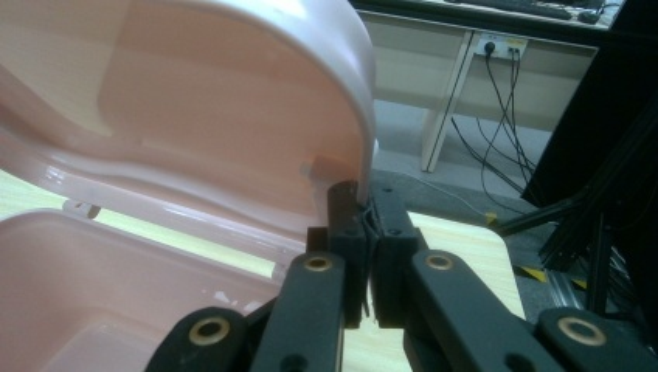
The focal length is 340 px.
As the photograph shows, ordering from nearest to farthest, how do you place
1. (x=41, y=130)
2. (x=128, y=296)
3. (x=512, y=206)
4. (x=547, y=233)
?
1. (x=41, y=130)
2. (x=128, y=296)
3. (x=547, y=233)
4. (x=512, y=206)

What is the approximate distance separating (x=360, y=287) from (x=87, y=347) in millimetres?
294

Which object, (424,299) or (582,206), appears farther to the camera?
(582,206)

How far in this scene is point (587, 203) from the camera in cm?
105.1

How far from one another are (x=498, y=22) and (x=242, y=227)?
36.37 inches

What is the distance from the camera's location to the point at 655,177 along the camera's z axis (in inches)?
37.78

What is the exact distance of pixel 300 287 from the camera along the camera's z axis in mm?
64

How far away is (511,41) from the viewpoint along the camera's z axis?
1254 millimetres

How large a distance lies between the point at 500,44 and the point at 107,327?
57.39 inches

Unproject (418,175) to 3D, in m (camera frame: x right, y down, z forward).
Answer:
(0.428, -0.049, 1.613)

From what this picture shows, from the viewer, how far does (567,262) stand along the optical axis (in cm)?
117.9

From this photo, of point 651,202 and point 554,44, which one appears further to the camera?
point 554,44

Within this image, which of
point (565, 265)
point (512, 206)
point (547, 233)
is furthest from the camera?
point (512, 206)

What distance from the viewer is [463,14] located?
882 millimetres

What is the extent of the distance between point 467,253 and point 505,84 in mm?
1191

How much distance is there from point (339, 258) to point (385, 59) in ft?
4.88

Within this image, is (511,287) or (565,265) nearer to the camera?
(511,287)

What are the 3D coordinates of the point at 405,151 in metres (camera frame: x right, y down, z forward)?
(0.409, -0.187, 1.791)

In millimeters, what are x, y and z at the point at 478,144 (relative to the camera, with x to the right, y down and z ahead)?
(849, -234, 1903)

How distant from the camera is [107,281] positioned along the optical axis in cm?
24.4

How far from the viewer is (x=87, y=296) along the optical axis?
0.26m

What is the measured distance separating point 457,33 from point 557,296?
3.346 ft

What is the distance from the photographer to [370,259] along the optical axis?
0.08 meters
